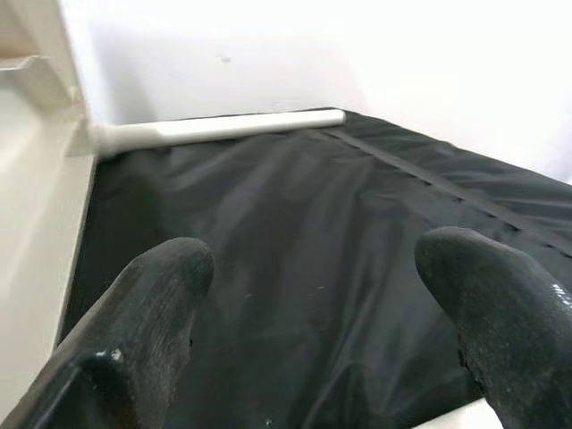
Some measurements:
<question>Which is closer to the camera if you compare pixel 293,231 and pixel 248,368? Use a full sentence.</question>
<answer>Weighing pixel 293,231 against pixel 248,368 for camera distance, the nearer is pixel 248,368.</answer>
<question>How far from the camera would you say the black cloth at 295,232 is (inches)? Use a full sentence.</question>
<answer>Measured from the camera, the black cloth at 295,232 is 10.2 in away.</answer>
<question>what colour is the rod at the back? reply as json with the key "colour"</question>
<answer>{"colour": "white"}</answer>
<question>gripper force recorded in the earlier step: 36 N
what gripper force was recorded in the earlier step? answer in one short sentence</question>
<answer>the recorded gripper force was 36 N.</answer>
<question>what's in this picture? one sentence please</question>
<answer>two dark gripper fingers reach over a wrinkled black sheet, with a white rod lying near the back, a pale panel on the left and a white surface behind.</answer>
